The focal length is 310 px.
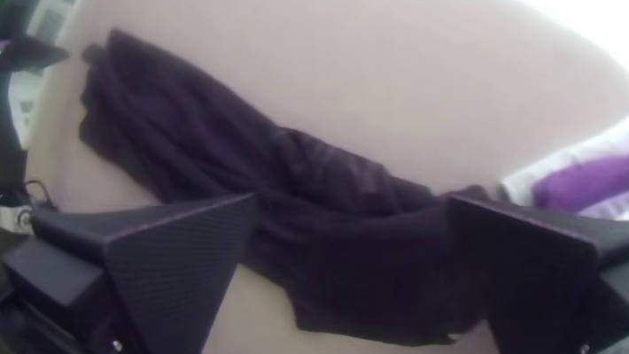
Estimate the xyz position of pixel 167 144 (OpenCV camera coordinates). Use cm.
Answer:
(-18.9, -3.4, 35.8)

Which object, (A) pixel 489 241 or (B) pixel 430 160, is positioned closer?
(A) pixel 489 241

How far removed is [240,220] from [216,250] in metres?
0.016

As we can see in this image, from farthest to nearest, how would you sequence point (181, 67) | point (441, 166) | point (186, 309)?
point (181, 67)
point (441, 166)
point (186, 309)

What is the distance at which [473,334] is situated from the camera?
273 mm

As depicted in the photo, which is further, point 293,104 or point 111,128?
point 111,128

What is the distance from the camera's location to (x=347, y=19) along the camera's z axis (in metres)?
0.296

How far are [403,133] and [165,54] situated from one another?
328mm

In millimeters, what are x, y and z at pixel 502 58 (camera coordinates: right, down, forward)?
(194, -117, 253)

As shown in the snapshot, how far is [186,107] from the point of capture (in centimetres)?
33.8

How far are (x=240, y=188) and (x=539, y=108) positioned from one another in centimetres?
32.4

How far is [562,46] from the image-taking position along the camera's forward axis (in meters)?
0.229

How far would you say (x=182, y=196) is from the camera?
358 mm

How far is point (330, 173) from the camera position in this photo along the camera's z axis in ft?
0.905

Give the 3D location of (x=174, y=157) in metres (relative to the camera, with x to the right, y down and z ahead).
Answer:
(-0.177, -0.019, 0.357)

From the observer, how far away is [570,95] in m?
0.231

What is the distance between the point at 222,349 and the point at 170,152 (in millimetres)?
271

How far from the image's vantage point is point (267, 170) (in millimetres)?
310

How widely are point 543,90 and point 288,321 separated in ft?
1.251

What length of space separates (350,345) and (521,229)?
31.2 centimetres

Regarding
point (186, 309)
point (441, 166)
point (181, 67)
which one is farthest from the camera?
point (181, 67)

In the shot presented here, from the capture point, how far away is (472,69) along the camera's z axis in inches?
10.37

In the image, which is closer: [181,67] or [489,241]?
[489,241]
